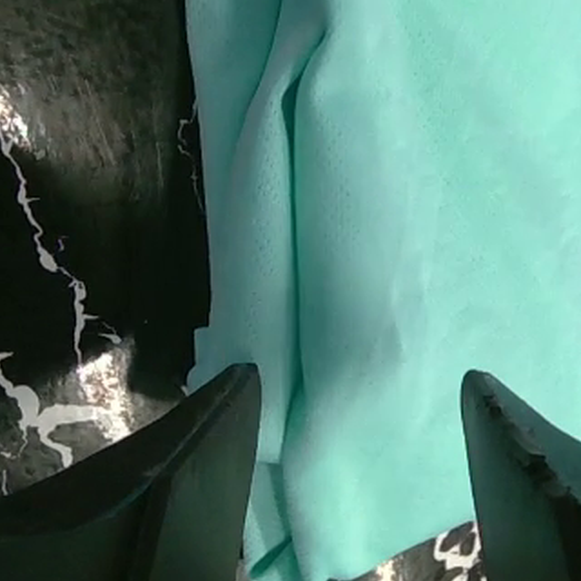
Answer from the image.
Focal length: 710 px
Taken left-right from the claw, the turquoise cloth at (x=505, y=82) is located 3 centimetres right.
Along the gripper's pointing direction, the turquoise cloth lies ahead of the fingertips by 7 centimetres.
